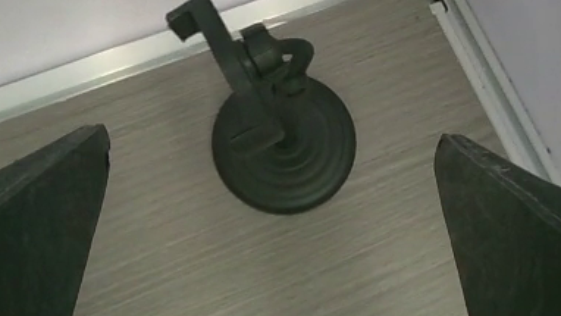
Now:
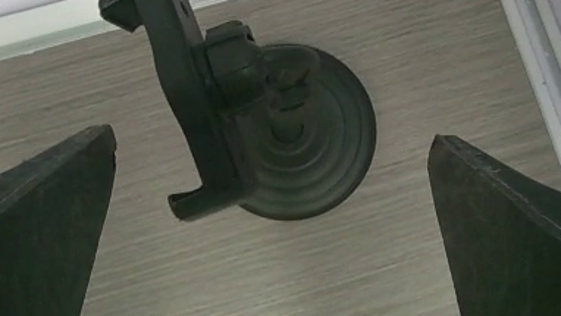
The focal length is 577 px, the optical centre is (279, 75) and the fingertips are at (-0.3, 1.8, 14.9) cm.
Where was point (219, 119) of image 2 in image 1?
[256, 86]
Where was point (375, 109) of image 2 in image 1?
[352, 117]
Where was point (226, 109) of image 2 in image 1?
[260, 79]
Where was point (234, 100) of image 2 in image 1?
[264, 73]
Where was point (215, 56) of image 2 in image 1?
[250, 44]
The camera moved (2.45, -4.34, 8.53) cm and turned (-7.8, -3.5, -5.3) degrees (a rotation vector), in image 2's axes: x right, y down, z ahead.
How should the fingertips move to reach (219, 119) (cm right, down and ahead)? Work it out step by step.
Same point in image 1: (256, 86)
Lens distortion: small
Without the rotation = (256, 86) rotated by (7.8, 3.5, 5.3) degrees = (294, 7)
Parallax in y = 7 - 119 = -112 px
Pixels from centre = 7 - 75 = -68 px
Depth = (focal length × move down - pixels from centre × move ahead) / parallax = (577 × (-4.34) - (-68) × 8.53) / (-112) = (-2504.18 - (-580.04)) / (-112) = -1924.14 / (-112) = 17.2 cm
Right of the camera = (x - centre x) × depth / focal length = (219 - 279) × 17.2 / 577 = -1.8 cm
Down from the camera = (y - centre y) × depth / focal length = (119 - 75) × 17.2 / 577 = 1.3 cm
From the fingertips = (right, down, depth) - fingertips = (-1.8, 1.3, 17.2) - (-0.3, 1.8, 14.9) = (-1.5, -0.5, 2.3) cm
Would the fingertips close on that exact spot? no
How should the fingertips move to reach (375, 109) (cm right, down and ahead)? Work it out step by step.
Same point in image 1: (352, 117)
Lens distortion: small
Without the rotation = (352, 117) rotated by (7.8, 3.5, 5.3) degrees = (387, 47)
Parallax in y = 47 - 109 = -62 px
Pixels from centre = 47 - 75 = -28 px
Depth = (focal length × move down - pixels from centre × move ahead) / parallax = (577 × (-4.34) - (-28) × 8.53) / (-62) = (-2504.18 - (-238.84)) / (-62) = -2265.34 / (-62) = 36.5 cm
Right of the camera = (x - centre x) × depth / focal length = (375 - 279) × 36.5 / 577 = 6.1 cm
Down from the camera = (y - centre y) × depth / focal length = (109 - 75) × 36.5 / 577 = 2.2 cm
From the fingertips = (right, down, depth) - fingertips = (6.1, 2.2, 36.5) - (-0.3, 1.8, 14.9) = (6.4, 0.4, 21.6) cm
Would the fingertips close on that exact spot? no
